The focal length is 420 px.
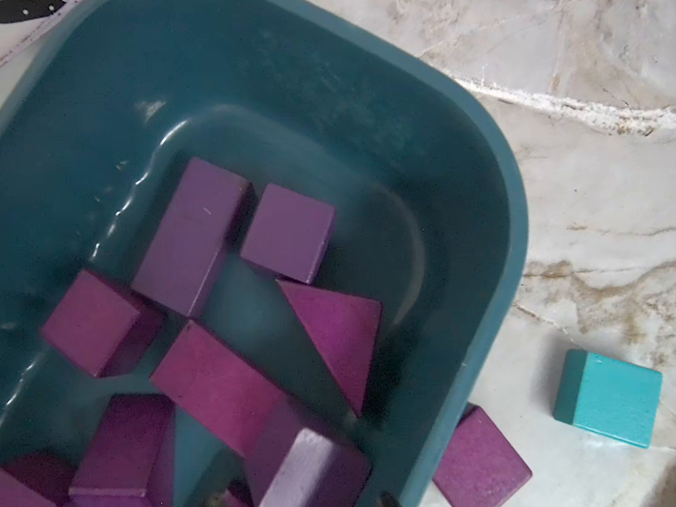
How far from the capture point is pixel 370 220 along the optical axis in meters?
0.188

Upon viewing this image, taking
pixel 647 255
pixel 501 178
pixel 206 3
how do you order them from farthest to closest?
pixel 647 255 → pixel 206 3 → pixel 501 178

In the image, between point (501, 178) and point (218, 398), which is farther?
point (218, 398)

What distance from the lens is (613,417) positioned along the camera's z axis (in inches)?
6.52

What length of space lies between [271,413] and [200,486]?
0.046 m

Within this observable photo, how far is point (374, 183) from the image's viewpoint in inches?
7.45

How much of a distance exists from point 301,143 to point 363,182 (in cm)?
3.3

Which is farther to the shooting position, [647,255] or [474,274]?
[647,255]

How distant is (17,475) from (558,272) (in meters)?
0.231

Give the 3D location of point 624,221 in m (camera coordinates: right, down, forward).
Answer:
(0.126, -0.012, 0.197)

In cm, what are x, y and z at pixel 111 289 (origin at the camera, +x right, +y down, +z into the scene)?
(-8.7, 1.3, 15.2)

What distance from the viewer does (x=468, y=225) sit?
154mm

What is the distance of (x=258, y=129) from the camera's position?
192mm

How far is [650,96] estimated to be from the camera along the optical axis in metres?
0.209

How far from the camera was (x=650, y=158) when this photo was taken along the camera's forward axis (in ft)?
0.667

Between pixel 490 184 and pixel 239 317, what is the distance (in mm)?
110

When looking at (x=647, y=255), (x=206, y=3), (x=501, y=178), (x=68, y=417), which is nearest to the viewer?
(x=501, y=178)

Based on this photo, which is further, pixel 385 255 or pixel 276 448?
pixel 385 255

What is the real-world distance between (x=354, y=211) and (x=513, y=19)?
0.391 feet

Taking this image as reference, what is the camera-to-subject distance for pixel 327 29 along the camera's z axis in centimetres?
13.1

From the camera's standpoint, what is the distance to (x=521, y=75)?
208 millimetres

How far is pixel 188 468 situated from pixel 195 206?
0.102 metres

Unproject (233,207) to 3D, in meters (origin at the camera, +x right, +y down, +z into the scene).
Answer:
(-0.044, -0.017, 0.169)
